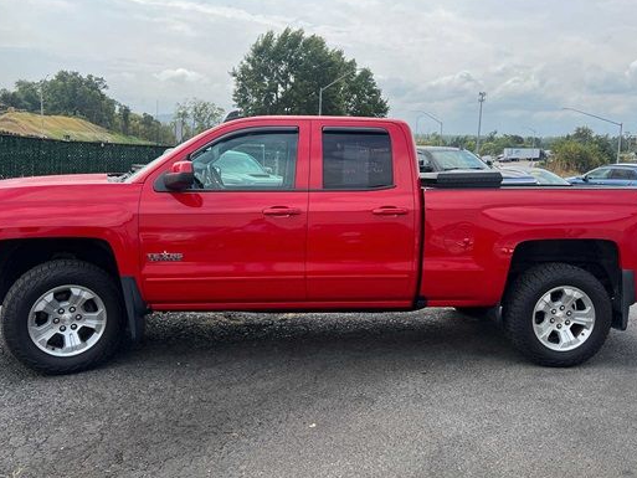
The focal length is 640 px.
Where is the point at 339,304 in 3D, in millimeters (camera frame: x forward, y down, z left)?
(5048, 520, -167)

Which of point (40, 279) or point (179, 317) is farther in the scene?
point (179, 317)

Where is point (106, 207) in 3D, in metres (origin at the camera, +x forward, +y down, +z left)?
(4.67, -0.23, 1.55)

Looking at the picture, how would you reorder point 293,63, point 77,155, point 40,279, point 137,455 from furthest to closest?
point 293,63 → point 77,155 → point 40,279 → point 137,455

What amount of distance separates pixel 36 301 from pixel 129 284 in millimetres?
663

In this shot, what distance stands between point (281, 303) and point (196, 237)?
0.83m

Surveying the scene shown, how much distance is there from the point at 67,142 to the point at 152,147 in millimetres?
5465

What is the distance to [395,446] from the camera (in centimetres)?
375

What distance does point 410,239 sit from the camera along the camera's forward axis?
491cm

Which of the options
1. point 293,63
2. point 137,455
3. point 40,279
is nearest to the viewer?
point 137,455

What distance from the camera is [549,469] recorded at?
353 cm

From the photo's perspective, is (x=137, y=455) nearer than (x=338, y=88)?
Yes

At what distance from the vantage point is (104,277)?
4.77 metres

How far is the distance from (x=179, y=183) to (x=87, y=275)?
0.97 metres

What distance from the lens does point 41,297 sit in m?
4.67

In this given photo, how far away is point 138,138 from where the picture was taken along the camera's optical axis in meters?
77.8

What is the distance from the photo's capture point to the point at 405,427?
3.99 meters

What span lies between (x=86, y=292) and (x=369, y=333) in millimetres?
2576

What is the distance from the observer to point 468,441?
384cm

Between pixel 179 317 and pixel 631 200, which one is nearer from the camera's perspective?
pixel 631 200

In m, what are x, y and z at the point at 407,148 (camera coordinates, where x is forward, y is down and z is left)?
(5.08, -0.72, -0.71)

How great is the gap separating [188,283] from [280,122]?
4.71 ft

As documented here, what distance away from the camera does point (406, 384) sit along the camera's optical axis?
4.72m
